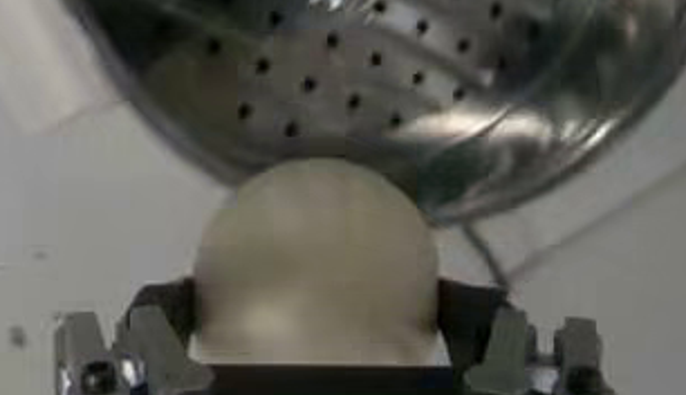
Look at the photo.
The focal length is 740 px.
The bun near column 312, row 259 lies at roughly 0.227 m from the camera.
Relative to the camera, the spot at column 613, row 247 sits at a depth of 0.634 m.
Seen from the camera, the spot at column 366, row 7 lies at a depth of 0.329 m.
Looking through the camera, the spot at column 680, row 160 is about 0.630 m away.
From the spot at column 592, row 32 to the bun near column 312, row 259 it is 0.206 m.
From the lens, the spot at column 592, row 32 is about 0.355 m away.
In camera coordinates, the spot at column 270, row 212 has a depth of 0.231 m.
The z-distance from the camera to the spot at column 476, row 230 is 0.585 m.
